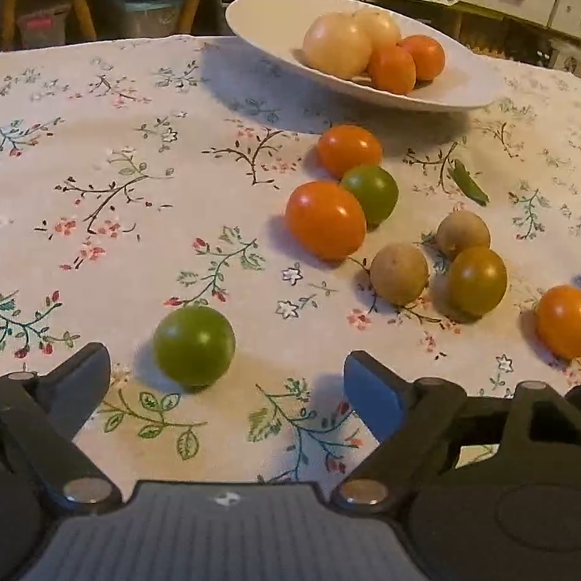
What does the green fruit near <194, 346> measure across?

around 1.1 in

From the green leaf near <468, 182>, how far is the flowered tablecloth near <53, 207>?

around 9.3 in

